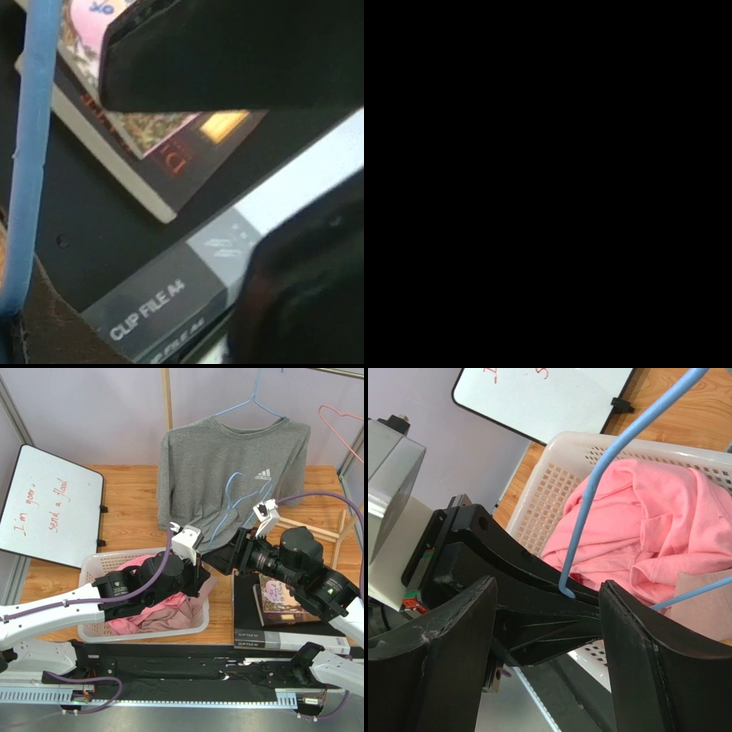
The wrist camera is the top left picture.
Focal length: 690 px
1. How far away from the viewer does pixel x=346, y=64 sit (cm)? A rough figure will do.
11 centimetres
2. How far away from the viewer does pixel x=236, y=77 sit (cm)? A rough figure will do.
10 centimetres
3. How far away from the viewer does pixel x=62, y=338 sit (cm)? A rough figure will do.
9 centimetres
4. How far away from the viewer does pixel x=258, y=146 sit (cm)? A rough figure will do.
46 centimetres
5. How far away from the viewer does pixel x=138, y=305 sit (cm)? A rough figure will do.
38 centimetres
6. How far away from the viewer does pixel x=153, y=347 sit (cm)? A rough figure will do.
38 centimetres
